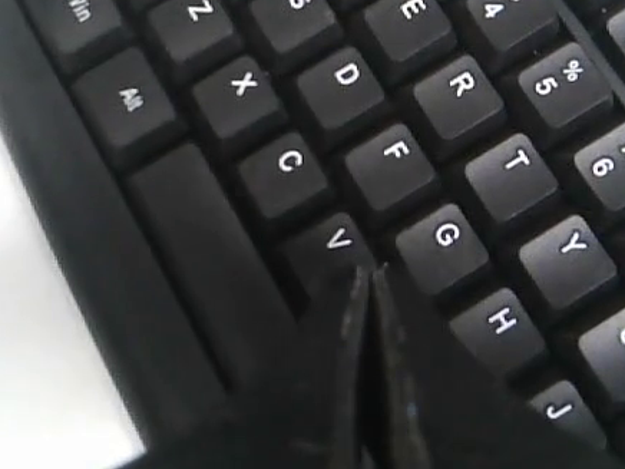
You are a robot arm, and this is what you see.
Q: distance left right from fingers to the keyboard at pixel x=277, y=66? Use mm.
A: 18 millimeters to the left.
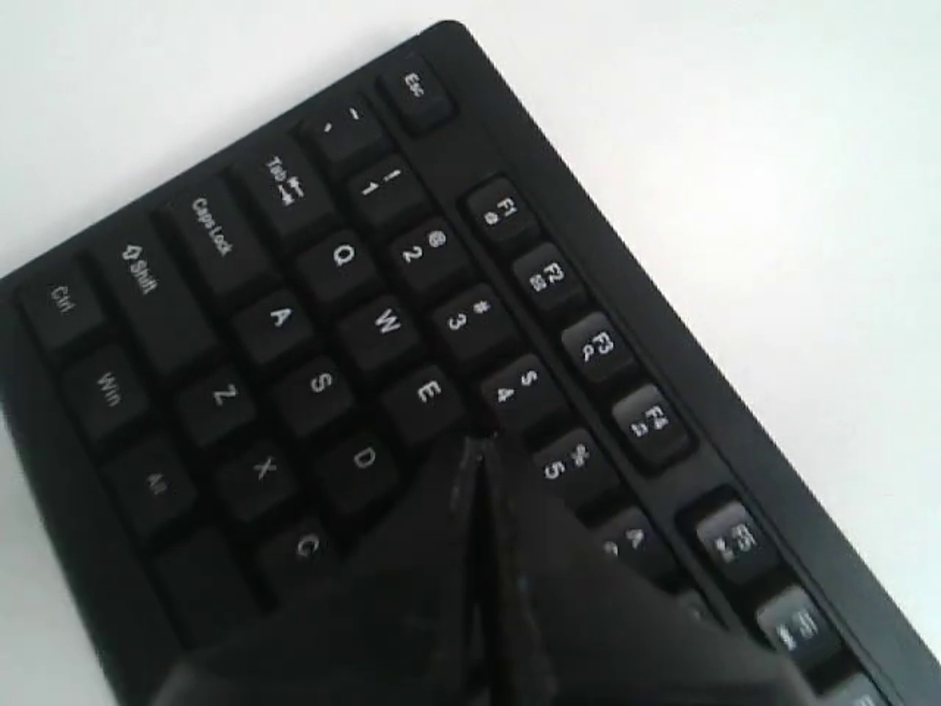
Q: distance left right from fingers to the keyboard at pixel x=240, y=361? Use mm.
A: 51 millimeters to the left.
